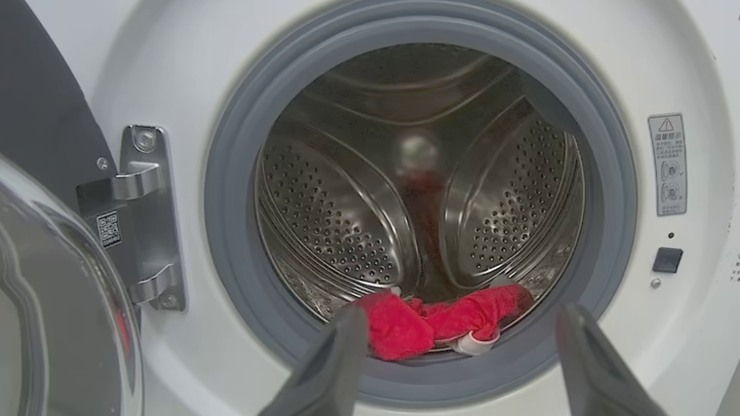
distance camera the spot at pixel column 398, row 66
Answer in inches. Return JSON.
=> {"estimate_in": 26.0}
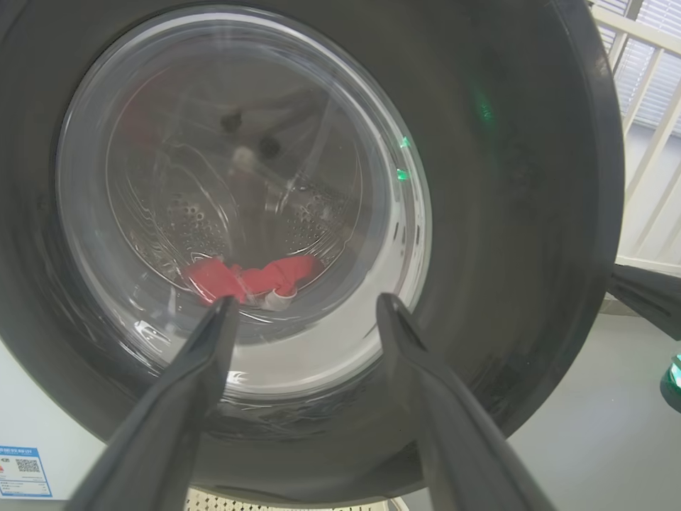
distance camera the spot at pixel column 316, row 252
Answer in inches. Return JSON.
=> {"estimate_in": 16.6}
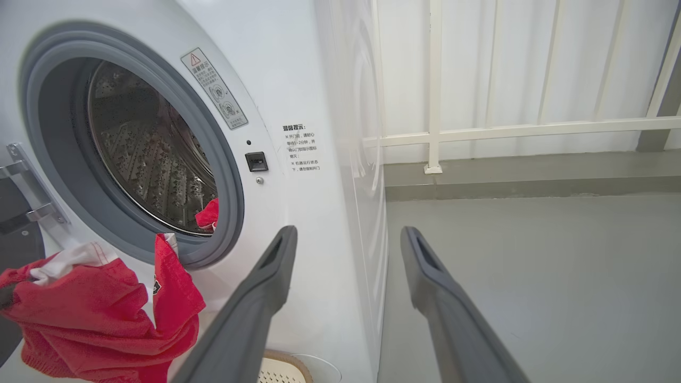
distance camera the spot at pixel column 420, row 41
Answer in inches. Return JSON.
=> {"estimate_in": 39.9}
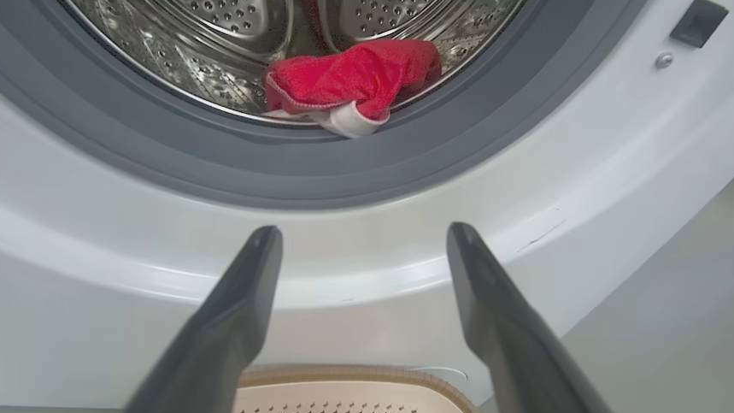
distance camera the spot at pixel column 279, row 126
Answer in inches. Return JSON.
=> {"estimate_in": 11.2}
